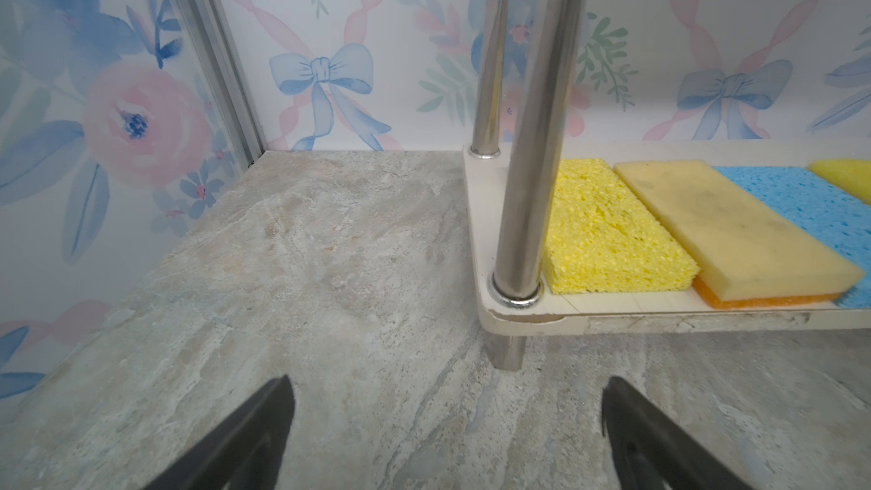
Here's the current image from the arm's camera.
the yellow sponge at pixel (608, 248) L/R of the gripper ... right
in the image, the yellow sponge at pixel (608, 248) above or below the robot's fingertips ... above
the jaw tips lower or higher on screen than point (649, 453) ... higher
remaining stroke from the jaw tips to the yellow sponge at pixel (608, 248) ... 88 millimetres
